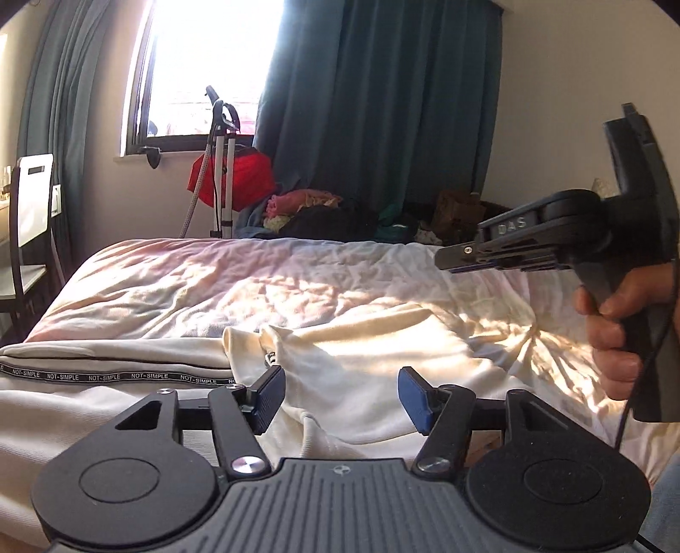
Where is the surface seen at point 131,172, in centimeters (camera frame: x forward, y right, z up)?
(140.8, -119.8, 70.6)

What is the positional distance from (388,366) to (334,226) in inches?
40.54

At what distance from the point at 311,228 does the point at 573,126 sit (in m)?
1.649

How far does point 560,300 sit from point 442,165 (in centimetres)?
149.2

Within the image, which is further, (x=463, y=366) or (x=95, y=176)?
(x=95, y=176)

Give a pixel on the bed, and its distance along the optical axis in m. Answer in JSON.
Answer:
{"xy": [212, 280], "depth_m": 0.550}

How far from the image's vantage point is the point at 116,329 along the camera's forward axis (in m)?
0.366

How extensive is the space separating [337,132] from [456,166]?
35.02 inches

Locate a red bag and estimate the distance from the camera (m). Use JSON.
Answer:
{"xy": [242, 178], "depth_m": 1.318}

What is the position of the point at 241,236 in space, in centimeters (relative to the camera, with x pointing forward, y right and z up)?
(153.6, -51.1, 30.3)

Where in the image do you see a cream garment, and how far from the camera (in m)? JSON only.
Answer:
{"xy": [361, 340], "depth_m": 0.406}

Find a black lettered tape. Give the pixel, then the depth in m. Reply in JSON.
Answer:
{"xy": [107, 376], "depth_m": 0.254}

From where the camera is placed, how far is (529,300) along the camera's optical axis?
0.693 metres

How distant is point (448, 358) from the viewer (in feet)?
1.183

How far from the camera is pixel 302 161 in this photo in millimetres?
1627

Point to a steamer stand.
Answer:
(223, 170)

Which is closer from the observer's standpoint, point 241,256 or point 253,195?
point 241,256

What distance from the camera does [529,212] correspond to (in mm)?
143

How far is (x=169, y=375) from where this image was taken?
28.7cm

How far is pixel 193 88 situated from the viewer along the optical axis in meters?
1.437

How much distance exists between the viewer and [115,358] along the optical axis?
27.4cm

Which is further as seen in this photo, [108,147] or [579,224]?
[108,147]
